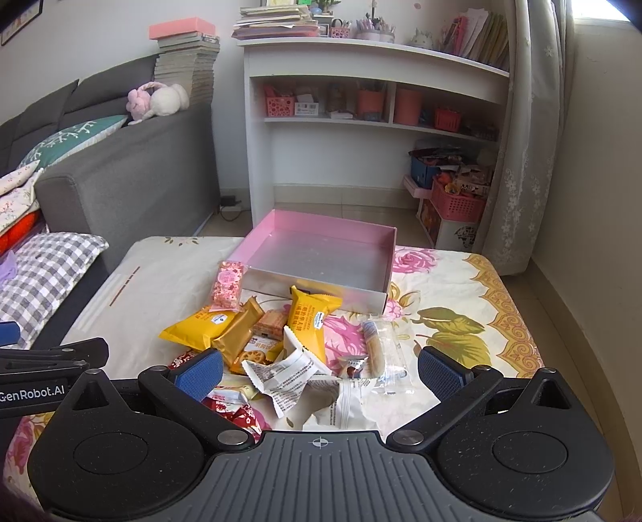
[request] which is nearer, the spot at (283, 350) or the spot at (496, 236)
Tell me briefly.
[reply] It looks like the spot at (283, 350) is nearer.
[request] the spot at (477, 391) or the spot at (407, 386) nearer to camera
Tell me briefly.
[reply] The nearer one is the spot at (477, 391).
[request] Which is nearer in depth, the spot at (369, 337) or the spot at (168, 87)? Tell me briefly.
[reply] The closer one is the spot at (369, 337).
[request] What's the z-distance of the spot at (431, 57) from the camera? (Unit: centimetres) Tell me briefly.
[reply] The spot at (431, 57) sits about 65.4 centimetres away.
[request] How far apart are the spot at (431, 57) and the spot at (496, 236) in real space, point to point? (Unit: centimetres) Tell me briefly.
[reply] That's roughly 60.7 centimetres.
